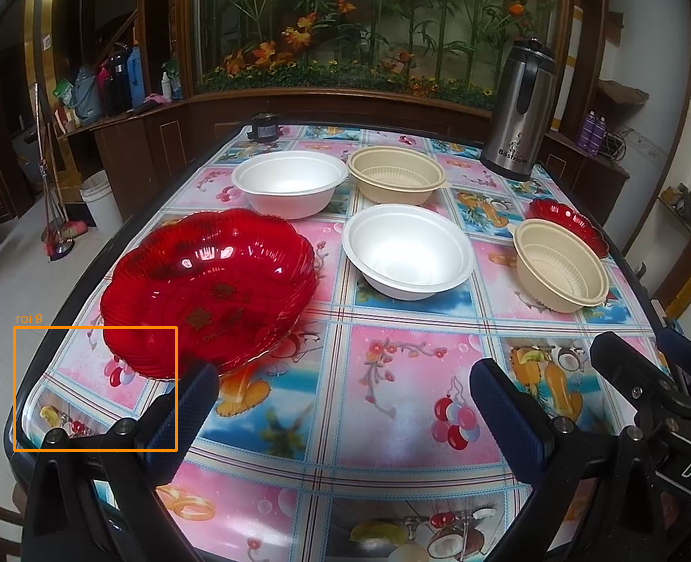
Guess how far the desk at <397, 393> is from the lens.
It's 0.221 m away.
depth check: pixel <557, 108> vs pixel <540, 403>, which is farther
Pixel <557, 108> is farther.
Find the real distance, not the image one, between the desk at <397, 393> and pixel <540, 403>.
Around 0.136 m, point to point.
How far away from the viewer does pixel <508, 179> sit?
About 0.538 m from the camera.
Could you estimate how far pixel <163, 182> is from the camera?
Pixel <163, 182> sits about 1.329 m away.
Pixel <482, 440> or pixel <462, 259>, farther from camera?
Pixel <462, 259>, by depth.
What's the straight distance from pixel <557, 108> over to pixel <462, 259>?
Best guess: 1.639 m.
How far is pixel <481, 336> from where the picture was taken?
Its depth is about 0.263 m.
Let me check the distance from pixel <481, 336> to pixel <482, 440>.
0.105 m or so.
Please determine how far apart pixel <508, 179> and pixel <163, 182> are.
Around 1.575 m.
